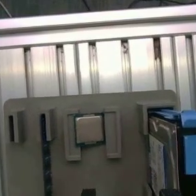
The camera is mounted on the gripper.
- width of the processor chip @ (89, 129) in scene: 31 mm.
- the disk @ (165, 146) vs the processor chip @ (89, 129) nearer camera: The disk.
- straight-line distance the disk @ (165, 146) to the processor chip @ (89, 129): 126 mm.
